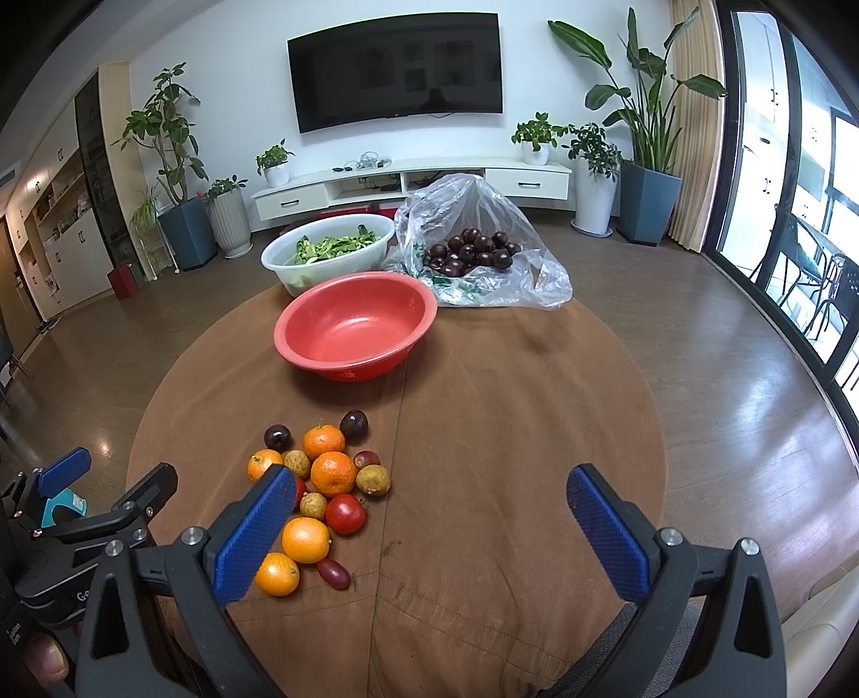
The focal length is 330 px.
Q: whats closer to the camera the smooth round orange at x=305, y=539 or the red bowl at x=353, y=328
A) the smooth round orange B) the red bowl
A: A
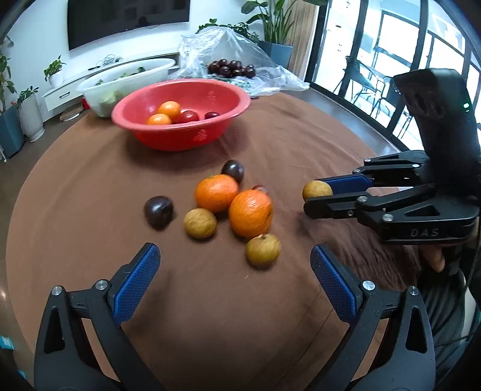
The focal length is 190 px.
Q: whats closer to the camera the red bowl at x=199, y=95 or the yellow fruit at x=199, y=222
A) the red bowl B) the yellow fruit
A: B
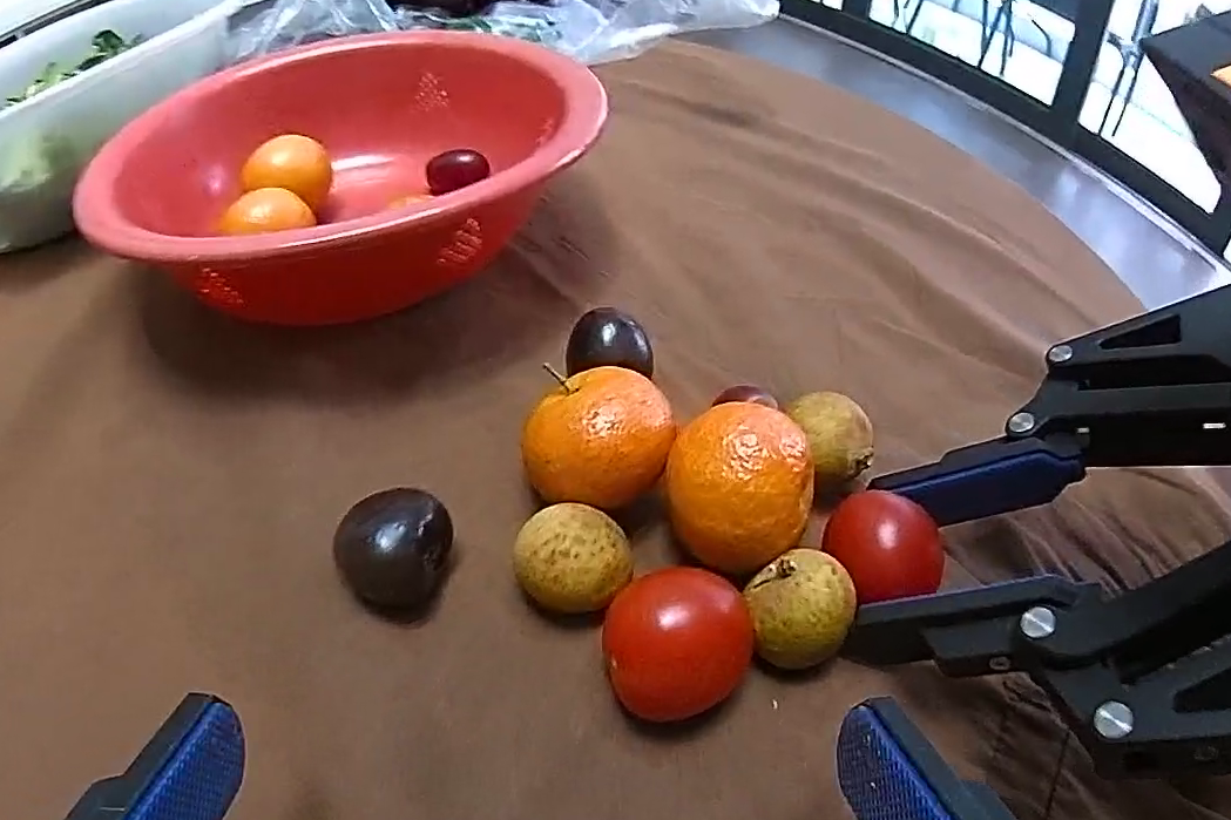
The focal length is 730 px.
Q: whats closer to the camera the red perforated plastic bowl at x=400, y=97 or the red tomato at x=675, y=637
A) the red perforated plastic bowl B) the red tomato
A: B
